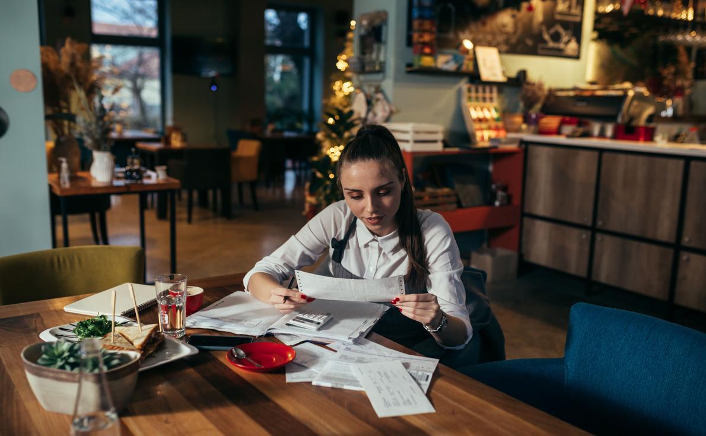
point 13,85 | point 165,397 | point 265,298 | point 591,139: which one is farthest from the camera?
point 591,139

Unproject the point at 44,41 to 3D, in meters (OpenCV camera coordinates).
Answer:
(-4.68, -2.68, 9.55)

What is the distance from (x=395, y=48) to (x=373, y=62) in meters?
0.21

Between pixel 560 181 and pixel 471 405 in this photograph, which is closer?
pixel 471 405

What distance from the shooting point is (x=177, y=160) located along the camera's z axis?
7.03 meters

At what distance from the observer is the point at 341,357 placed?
1.41 meters

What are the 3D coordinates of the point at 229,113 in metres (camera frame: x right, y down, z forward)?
(-2.20, -1.86, 11.20)

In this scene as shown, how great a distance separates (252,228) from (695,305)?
424cm

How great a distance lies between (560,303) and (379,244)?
9.01 feet

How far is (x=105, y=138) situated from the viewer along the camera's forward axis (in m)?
4.19

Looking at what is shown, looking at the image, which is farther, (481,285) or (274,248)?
(274,248)

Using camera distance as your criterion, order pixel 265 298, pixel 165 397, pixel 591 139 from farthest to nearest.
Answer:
pixel 591 139, pixel 265 298, pixel 165 397

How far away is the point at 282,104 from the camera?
11953 millimetres

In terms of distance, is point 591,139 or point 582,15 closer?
point 591,139

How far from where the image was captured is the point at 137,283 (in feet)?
7.16

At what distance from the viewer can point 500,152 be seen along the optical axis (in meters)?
4.92

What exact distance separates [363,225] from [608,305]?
9.42 ft

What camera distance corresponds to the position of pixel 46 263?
211 cm

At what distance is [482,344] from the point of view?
199cm

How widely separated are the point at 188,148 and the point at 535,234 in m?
4.01

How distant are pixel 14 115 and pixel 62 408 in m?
2.84

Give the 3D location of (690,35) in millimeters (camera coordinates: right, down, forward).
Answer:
(2946, -1591, 5496)

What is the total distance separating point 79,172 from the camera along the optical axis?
15.1 feet
